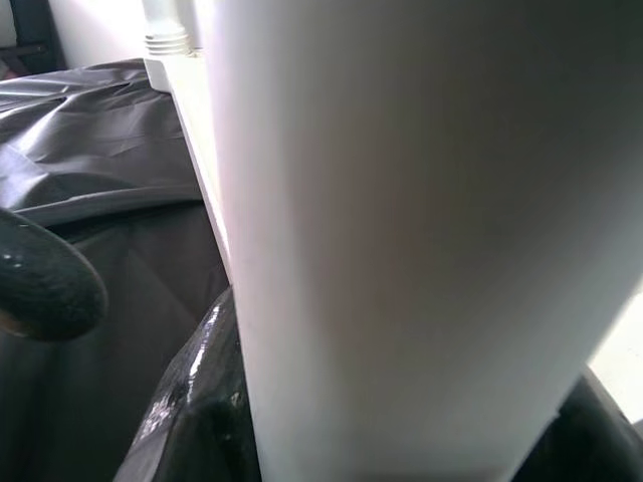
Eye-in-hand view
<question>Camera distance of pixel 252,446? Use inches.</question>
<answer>I'd estimate 2.4 in.</answer>
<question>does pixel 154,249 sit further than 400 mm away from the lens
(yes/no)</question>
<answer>No</answer>
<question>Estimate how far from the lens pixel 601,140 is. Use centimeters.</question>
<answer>It's about 4.1 cm away.</answer>
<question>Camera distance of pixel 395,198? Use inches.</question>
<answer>1.8 in, roughly.</answer>
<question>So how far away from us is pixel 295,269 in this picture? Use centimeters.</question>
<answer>5.3 cm from the camera.</answer>
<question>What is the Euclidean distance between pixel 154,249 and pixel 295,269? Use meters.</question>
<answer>Roughly 0.213 m.</answer>
